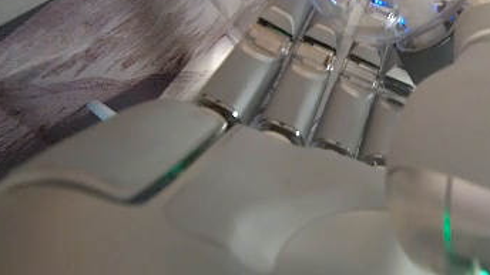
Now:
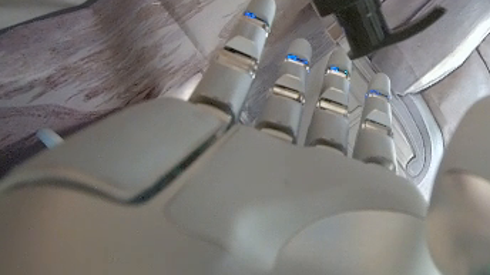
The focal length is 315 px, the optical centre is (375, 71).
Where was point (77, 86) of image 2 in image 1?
[113, 56]
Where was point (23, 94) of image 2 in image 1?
[68, 69]
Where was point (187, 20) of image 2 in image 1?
out of view
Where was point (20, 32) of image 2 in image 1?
[53, 8]
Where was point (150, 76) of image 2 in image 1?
[178, 42]
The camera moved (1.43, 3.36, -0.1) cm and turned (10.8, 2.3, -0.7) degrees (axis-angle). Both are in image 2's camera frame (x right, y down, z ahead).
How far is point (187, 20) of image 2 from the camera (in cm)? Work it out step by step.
Match in image 1: out of view, so can't triangulate
Depth ≈ 44.0 cm
